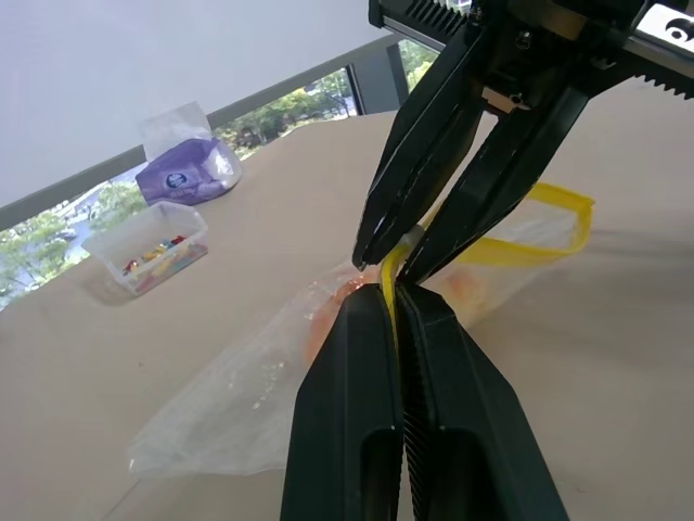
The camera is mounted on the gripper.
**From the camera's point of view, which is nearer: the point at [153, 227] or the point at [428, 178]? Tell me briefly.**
The point at [428, 178] sits closer.

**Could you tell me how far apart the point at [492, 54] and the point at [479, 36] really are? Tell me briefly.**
roughly 0.6 centimeters

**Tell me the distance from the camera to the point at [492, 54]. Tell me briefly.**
I'd say 11.2 centimeters.

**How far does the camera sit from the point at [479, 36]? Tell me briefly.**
11.2 centimeters, roughly.

